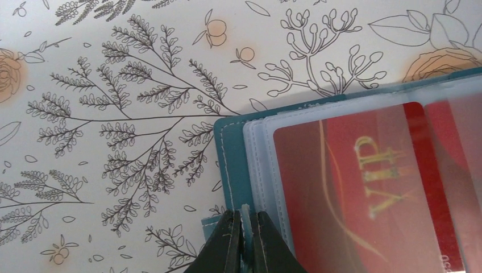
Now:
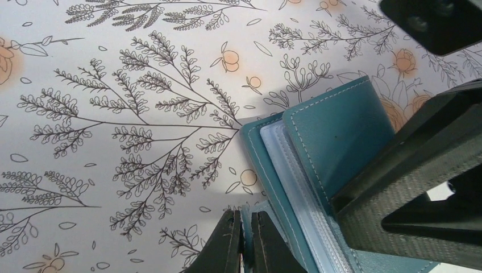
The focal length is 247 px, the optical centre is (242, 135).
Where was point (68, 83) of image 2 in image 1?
[61, 85]
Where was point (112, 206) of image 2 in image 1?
[103, 202]
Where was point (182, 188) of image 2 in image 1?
[165, 185]
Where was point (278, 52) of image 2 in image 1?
[279, 9]
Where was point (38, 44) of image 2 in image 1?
[37, 51]
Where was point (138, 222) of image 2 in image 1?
[125, 219]
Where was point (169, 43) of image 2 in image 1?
[148, 25]
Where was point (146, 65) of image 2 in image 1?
[126, 54]
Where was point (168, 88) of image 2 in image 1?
[149, 77]
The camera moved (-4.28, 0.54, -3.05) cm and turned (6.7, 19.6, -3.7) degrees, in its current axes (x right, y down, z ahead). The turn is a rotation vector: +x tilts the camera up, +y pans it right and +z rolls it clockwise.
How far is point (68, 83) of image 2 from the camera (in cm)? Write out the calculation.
Match in image 1: (61, 85)
Lens distortion: small
Corrected for the turn = (61, 85) rotated by (-6.7, -19.6, 3.7) degrees = (-108, 81)
Shift in x = -108 - 68 = -176 px
Pixels from centre = -108 - 242 = -350 px
Depth = (focal length * move right - pixels from centre * move ahead) / shift = (247 * (-4.28) - (-350) * (-3.05)) / (-176) = (-1057.16 - 1067.5) / (-176) = -2124.66 / (-176) = 12.1 cm
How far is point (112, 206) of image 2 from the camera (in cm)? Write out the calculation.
Match in image 1: (103, 202)
Lens distortion: small
Corrected for the turn = (103, 202) rotated by (-6.7, -19.6, 3.7) degrees = (-62, 247)
Shift in x = -62 - 112 = -174 px
Pixels from centre = -62 - 242 = -304 px
Depth = (focal length * move right - pixels from centre * move ahead) / shift = (247 * (-4.28) - (-304) * (-3.05)) / (-174) = (-1057.16 - 927.2) / (-174) = -1984.36 / (-174) = 11.4 cm
